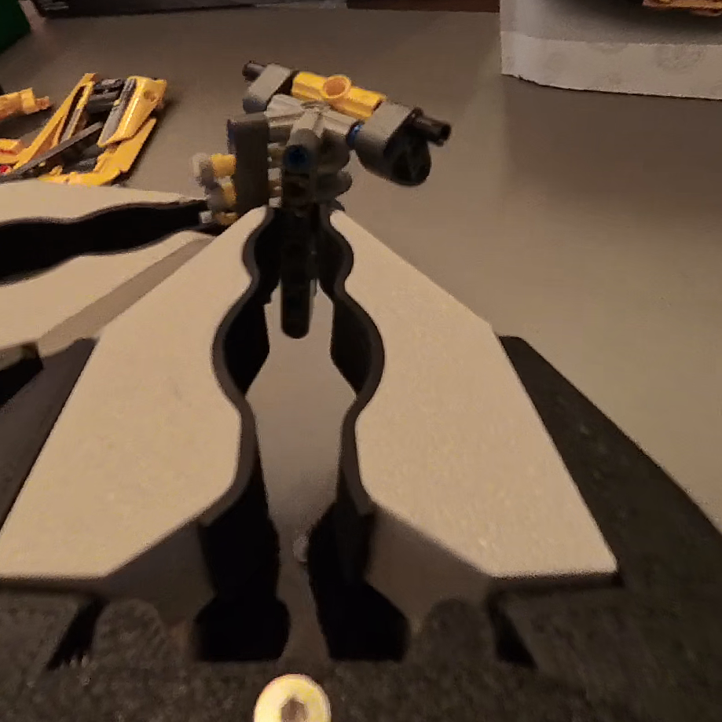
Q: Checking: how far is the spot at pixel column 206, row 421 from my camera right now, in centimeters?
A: 8.1
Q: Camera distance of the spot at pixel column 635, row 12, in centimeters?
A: 26.1
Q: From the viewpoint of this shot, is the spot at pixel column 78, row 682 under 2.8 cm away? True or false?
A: false
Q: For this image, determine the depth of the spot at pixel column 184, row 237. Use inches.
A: 5.6
